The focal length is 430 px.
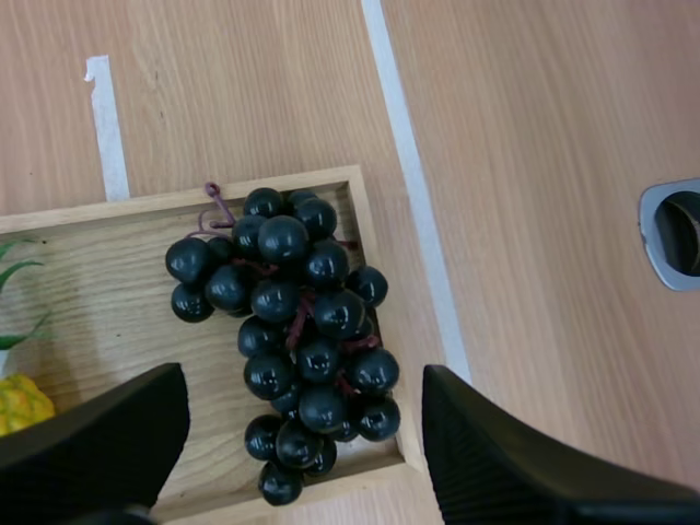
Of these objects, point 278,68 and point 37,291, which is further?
point 278,68

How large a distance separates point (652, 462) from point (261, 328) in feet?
0.79

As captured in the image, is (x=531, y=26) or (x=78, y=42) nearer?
(x=78, y=42)

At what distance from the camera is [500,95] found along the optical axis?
10.41 inches

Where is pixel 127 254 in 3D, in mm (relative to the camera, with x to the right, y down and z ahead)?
(-117, -7, 218)

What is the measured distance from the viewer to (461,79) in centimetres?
26.3

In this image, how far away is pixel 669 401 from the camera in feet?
0.83

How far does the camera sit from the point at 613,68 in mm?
277

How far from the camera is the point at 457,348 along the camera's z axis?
241mm

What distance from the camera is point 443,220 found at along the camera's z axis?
0.820 ft

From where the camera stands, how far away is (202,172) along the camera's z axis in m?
0.24

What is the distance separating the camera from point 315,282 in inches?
7.07

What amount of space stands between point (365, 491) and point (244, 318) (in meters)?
0.11

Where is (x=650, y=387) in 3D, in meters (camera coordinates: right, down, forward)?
(0.179, 0.073, 0.252)

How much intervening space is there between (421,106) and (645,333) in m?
0.20

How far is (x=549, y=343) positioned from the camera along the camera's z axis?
24.8cm

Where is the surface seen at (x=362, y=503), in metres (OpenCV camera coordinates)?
(0.005, 0.127, 0.225)

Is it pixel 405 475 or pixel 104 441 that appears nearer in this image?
pixel 104 441

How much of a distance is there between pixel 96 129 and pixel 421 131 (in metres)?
0.18

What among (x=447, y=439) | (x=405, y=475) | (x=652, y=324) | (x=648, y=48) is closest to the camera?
(x=447, y=439)

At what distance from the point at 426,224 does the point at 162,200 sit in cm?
14.3

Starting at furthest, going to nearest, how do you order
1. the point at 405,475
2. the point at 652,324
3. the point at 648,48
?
the point at 648,48
the point at 652,324
the point at 405,475

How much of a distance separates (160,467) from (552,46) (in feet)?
1.03
